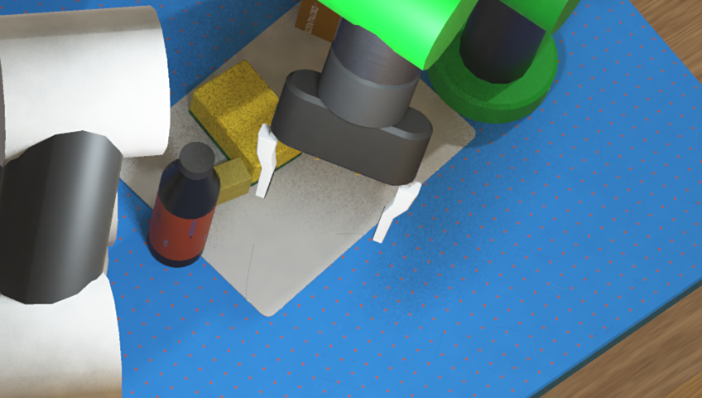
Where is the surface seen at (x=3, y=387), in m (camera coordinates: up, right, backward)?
(-0.134, -0.246, -2.103)

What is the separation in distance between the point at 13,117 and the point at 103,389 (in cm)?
20.5

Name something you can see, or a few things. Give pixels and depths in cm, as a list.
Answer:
- block (233,179): 265.5 cm

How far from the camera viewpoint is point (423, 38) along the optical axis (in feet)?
7.239

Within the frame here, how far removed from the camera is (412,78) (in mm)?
2275

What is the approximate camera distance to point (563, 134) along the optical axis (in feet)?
9.091

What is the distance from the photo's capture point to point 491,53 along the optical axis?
2698mm

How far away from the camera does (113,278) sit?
8.630ft

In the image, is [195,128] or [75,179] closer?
[75,179]

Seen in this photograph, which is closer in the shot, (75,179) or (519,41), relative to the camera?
(75,179)

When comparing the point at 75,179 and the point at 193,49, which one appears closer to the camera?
the point at 75,179

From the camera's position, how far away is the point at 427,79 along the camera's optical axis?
277.4cm

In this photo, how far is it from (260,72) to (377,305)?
0.830 feet

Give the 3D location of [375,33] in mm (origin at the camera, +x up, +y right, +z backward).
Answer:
(125, 18, -2235)

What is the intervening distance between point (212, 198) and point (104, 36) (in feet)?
1.406

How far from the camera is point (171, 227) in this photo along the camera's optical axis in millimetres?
2577

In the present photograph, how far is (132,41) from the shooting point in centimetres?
213.9

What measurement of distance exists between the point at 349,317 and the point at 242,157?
17.4cm
